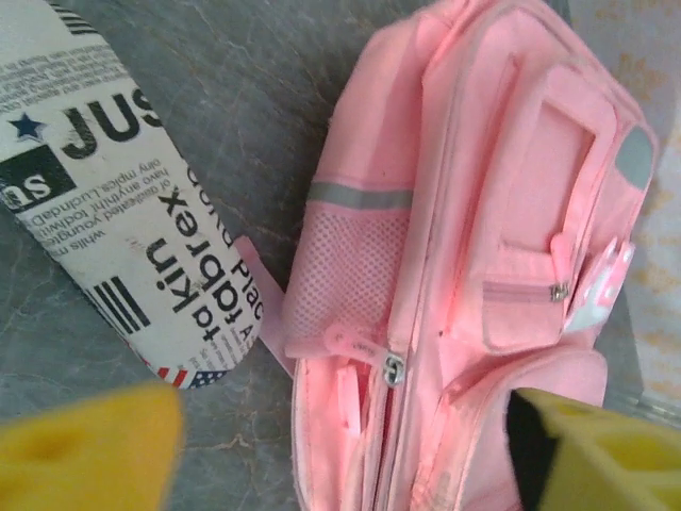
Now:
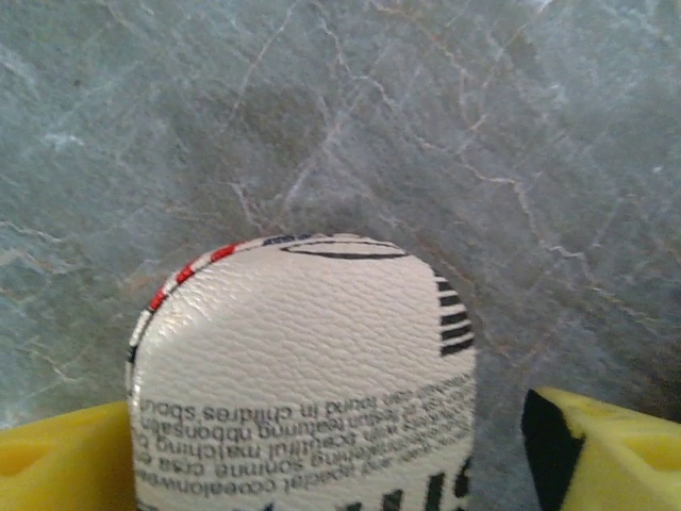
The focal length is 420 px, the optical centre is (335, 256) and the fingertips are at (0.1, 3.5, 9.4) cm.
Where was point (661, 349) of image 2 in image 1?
[304, 102]
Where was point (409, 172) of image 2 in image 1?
out of view
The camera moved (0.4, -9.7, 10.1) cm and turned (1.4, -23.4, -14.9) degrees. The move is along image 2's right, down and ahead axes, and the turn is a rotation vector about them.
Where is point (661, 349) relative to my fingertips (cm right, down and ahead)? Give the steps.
Same point in image 1: (304, 102)
Lens distortion: small
Without the rotation = (304, 102) rotated by (-1.4, 23.4, 14.9) degrees = (522, 123)
Parallax in y = 123 - 349 = -226 px
Pixels from centre = 123 - 256 = -133 px
Depth = (focal length * move down - pixels from centre * move ahead) / parallax = (420 * (-9.7) - (-133) * 10.1) / (-226) = (-4074 - (-1343.3)) / (-226) = -2730.7 / (-226) = 12.1 cm
Right of the camera = (x - centre x) * depth / focal length = (661 - 335) * 12.1 / 420 = 9.4 cm
Down from the camera = (y - centre y) * depth / focal length = (349 - 256) * 12.1 / 420 = 2.7 cm
From the fingertips = (right, down, depth) - fingertips = (9.4, 2.7, 12.1) - (0.1, 3.5, 9.4) = (9.3, -0.8, 2.7) cm
Between the fingers? no
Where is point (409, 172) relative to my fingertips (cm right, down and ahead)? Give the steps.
Same point in image 1: out of view, so can't triangulate
Estimated depth ~ 8.9 cm
Right of the camera = (x - centre x) * depth / focal length = (409 - 335) * 8.9 / 420 = 1.6 cm
Down from the camera = (y - centre y) * depth / focal length = (172 - 256) * 8.9 / 420 = -1.8 cm
From the fingertips = (right, down, depth) - fingertips = (1.6, -1.8, 8.9) - (0.1, 3.5, 9.4) = (1.5, -5.3, -0.5) cm
Between the fingers? no
